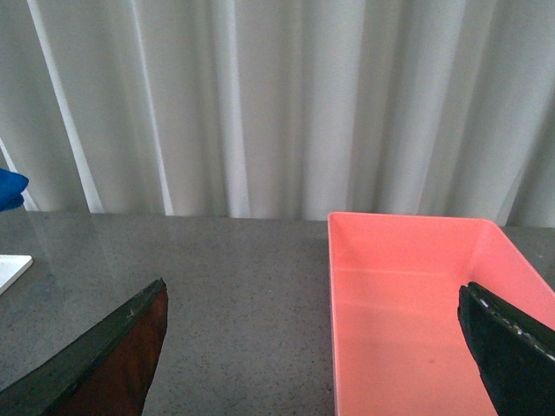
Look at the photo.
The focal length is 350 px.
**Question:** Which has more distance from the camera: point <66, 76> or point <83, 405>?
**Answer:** Point <66, 76>.

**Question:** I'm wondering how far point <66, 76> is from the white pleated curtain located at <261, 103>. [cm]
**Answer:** 34.1 cm.

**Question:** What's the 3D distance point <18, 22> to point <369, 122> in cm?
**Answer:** 63.8 cm.

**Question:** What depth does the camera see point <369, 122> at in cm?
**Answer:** 64.5 cm.

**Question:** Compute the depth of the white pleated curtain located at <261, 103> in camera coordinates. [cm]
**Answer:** 62.2 cm.

